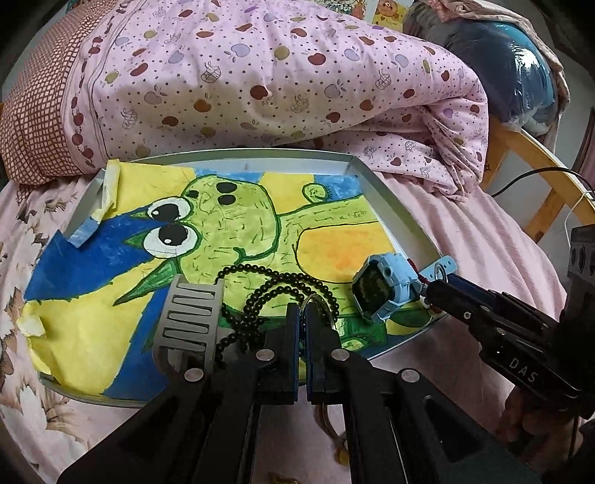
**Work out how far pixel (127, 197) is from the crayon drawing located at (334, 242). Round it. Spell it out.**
Twenty-four centimetres

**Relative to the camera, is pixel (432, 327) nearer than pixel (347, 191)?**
Yes

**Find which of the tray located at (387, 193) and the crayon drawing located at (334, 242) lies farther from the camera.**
The tray

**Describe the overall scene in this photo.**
A black two-fingered gripper reaches over a tray lined with a picture of a green cartoon creature on a blue and yellow background. A blue watch, a string of dark beads and a grey strap-like item are on or over the tray. The tray rests on pink and floral bedding, with a bundled pink patterned cover behind it and part of another black device at the right.

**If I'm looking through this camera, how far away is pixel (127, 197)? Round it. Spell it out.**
Twenty centimetres

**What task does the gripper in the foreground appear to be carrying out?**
Picking up or placing accessories

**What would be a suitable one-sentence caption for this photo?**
A black gripper hovers over a cartoon-decorated tray holding a blue watch and dark beads on a bed.

